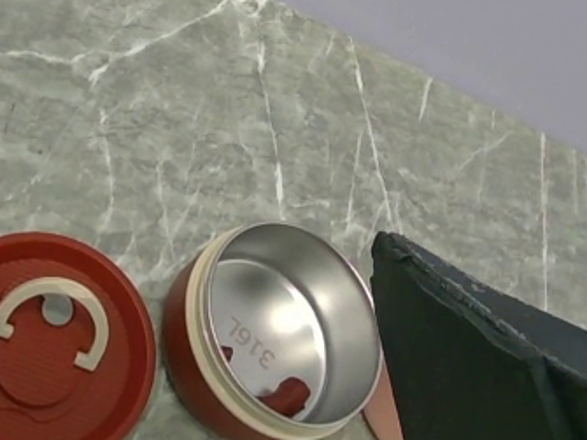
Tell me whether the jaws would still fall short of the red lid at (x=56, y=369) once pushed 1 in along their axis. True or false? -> true
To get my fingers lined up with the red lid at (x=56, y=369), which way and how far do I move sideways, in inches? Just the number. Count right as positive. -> -2.5
